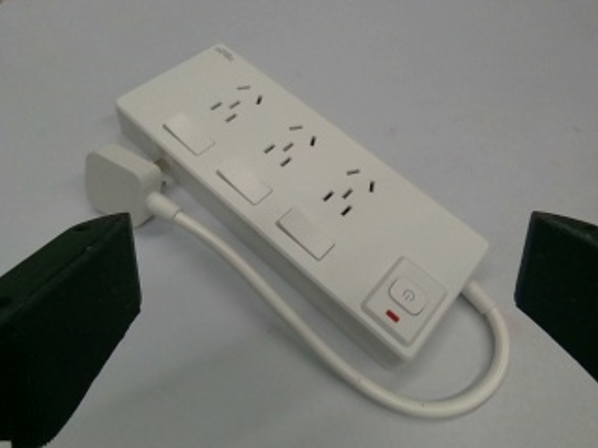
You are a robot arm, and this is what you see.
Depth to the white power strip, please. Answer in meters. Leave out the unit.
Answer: 0.206
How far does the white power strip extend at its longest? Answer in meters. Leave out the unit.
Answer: 0.210
